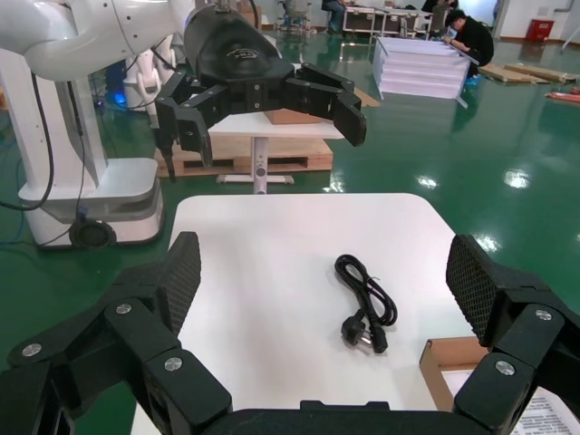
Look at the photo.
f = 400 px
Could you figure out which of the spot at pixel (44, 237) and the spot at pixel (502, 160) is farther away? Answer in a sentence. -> Of the spot at pixel (44, 237) and the spot at pixel (502, 160), the one farther from the camera is the spot at pixel (502, 160).
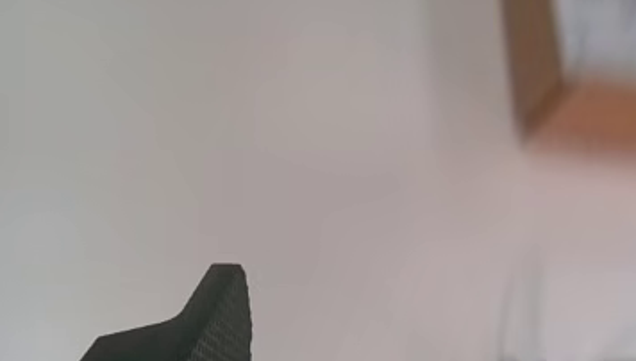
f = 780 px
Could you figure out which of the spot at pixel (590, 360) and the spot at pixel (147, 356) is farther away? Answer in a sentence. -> Of the spot at pixel (590, 360) and the spot at pixel (147, 356), the one farther from the camera is the spot at pixel (590, 360).
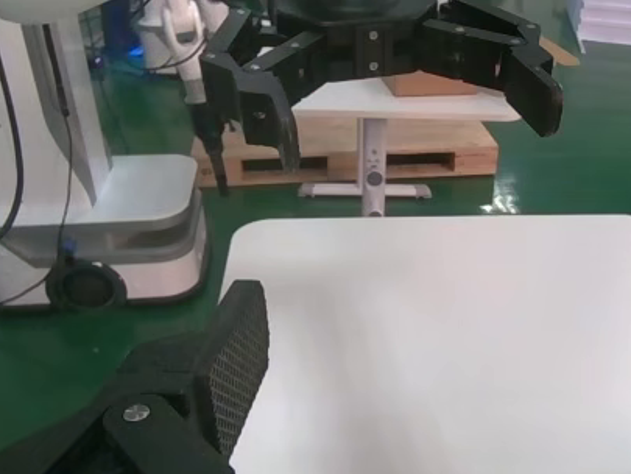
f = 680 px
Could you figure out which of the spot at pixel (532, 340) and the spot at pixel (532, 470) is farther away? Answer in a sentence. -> Of the spot at pixel (532, 340) and the spot at pixel (532, 470), the one farther from the camera is the spot at pixel (532, 340).
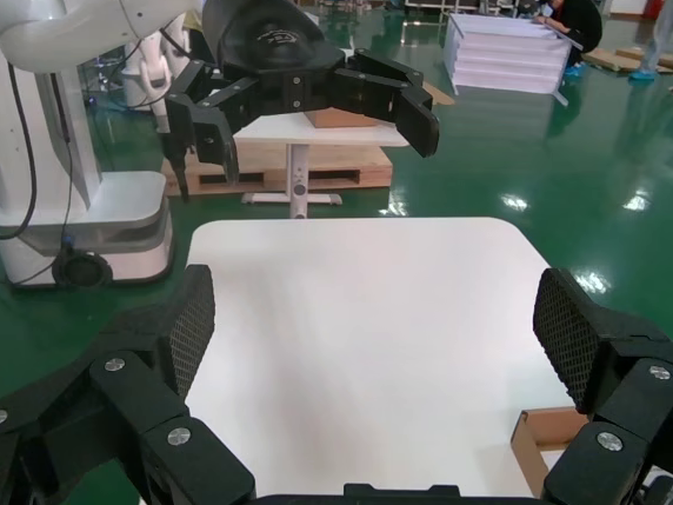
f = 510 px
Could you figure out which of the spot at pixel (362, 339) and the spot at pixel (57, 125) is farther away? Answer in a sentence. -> Of the spot at pixel (362, 339) and the spot at pixel (57, 125), the one farther from the camera is the spot at pixel (57, 125).
